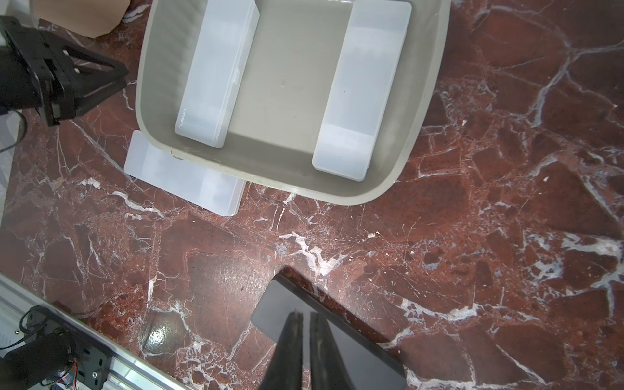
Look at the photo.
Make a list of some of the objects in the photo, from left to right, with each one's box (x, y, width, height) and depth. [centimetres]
white plastic box: [124, 130, 122, 86]; 30.8 cm
gray plastic bin: [136, 0, 314, 205]; 31.2 cm
white plastic box: [175, 0, 84, 148]; 30.2 cm
white plastic box: [312, 0, 100, 181]; 25.8 cm

